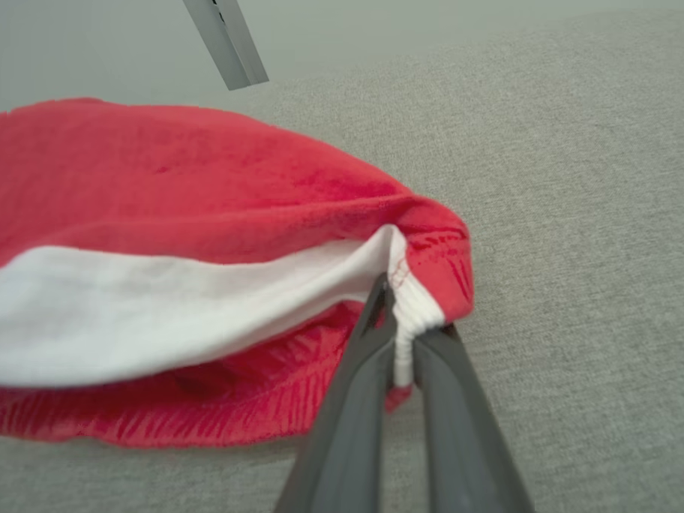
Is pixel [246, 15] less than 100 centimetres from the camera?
yep
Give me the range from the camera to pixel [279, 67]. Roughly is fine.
roughly 62 centimetres
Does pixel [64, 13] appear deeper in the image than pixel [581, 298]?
yep
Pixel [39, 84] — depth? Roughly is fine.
roughly 66 centimetres
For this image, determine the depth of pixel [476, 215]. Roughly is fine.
roughly 16 centimetres
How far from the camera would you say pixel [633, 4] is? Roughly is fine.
roughly 52 centimetres
